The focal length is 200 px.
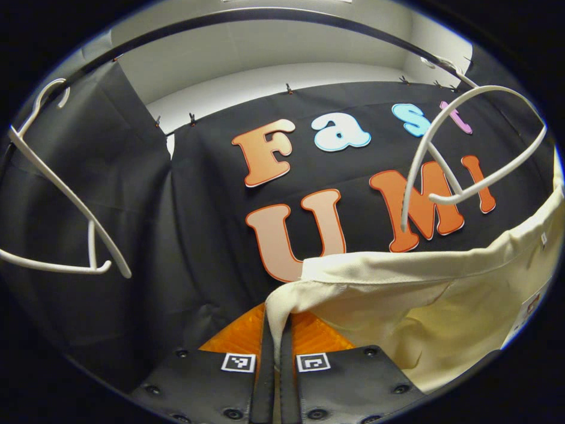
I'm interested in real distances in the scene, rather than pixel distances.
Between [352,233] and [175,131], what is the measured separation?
1.09 metres

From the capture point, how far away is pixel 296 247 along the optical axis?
57.5cm

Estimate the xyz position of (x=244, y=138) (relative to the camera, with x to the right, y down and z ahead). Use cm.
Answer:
(-16.1, -36.0, 76.1)

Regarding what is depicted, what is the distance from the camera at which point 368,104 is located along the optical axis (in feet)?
2.18

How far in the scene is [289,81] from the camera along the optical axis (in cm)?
123.3

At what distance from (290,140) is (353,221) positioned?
1.405ft

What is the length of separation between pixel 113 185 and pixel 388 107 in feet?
3.56

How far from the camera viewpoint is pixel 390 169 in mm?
560

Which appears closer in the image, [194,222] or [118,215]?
[118,215]

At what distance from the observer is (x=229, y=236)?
0.66 metres

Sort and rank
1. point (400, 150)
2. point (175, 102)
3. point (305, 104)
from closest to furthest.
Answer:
point (400, 150), point (305, 104), point (175, 102)

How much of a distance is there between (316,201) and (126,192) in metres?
0.63

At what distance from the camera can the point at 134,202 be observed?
50.3cm

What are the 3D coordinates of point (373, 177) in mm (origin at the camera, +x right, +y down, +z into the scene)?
(295, -127, 567)

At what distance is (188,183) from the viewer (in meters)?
0.74

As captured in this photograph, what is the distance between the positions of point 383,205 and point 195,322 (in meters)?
0.72

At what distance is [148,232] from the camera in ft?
1.75

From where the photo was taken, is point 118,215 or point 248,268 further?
point 248,268

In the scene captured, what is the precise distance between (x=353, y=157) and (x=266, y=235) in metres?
0.43

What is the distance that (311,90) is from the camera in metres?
0.76

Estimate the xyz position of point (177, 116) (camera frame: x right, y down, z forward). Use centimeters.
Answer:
(-77.1, -80.7, 109.9)

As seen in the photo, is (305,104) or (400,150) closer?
(400,150)

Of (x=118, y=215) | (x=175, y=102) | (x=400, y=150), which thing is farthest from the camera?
(x=175, y=102)
